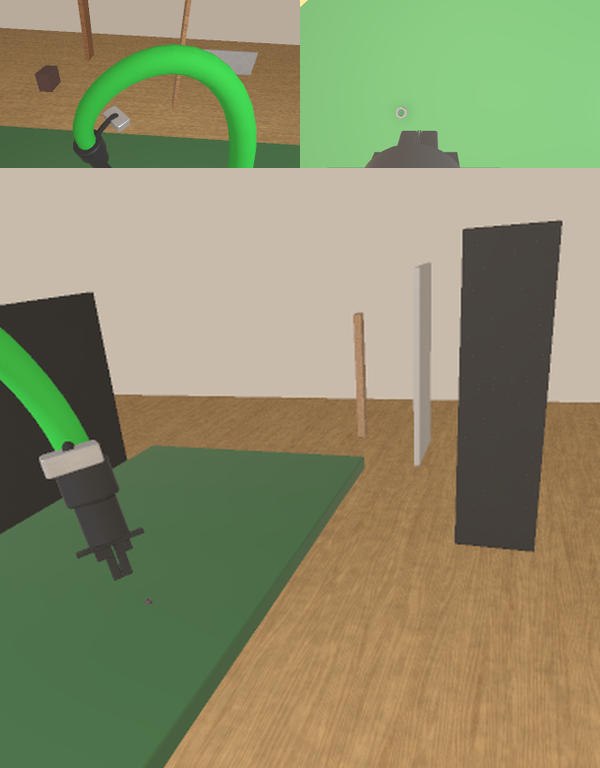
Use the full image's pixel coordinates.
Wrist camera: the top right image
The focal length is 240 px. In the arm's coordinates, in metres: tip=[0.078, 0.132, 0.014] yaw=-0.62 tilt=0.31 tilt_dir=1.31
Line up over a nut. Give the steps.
Nut: at (398, 112)
Going straight down, the gripper lands at: (427, 130)
Gap right in the picture ≈ -0.027 m
Gap up in the picture ≈ 0.016 m
Picture right, in the arm's axes = (cos(yaw), sin(yaw)) = (cos(-0.62), sin(-0.62)) = (0.814, -0.581)
Picture up, in the arm's axes = (-sin(yaw), cos(yaw)) = (0.581, 0.814)
Move = gap right × picture right + gap up × picture up = -0.027 × (0.814, -0.581) + 0.016 × (0.581, 0.814) = (-0.013, 0.029) m
Goal = tip + move = (0.078, 0.132) + (-0.013, 0.029) = (0.065, 0.161) m
Length of the move = √((-0.013)² + 0.029²) = 0.032 m
Lined up before the move (within 0.02 m)? 0.032 ≥ 0.02, so no
